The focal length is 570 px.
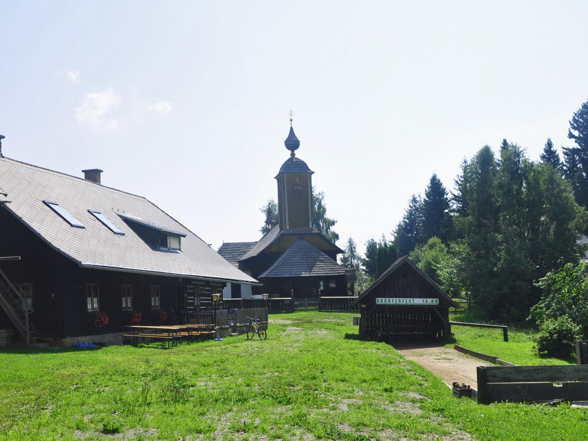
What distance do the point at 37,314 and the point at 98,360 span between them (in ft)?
18.3

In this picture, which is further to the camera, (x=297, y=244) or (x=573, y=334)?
(x=297, y=244)

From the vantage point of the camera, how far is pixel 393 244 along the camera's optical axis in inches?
2990

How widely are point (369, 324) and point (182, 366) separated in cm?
1073

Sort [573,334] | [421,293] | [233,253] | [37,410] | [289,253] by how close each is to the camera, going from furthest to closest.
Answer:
[233,253] → [289,253] → [421,293] → [573,334] → [37,410]

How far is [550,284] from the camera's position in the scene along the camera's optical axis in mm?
20080

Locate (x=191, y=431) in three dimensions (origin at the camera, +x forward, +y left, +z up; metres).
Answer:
(8.33, 1.49, -3.07)

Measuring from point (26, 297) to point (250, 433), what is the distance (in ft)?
47.9

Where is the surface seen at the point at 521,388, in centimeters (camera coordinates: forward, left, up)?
(1023, -404, -299)

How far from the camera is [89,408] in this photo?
31.6 ft

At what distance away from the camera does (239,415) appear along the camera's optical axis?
934 cm

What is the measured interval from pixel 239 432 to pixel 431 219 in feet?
240

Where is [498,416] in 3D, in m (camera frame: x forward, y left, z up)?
(9.13, -3.24, -3.11)

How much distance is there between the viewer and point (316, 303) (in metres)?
41.7

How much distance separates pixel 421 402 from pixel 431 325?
13548mm

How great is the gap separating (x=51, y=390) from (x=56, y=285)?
947cm

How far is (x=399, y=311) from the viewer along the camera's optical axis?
2355cm

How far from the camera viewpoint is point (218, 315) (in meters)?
22.9

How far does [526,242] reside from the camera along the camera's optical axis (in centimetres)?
3894

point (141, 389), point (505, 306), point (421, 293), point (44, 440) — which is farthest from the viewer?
point (505, 306)

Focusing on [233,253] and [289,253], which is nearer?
[289,253]

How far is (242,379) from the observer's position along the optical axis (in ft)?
41.1

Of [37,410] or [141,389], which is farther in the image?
[141,389]
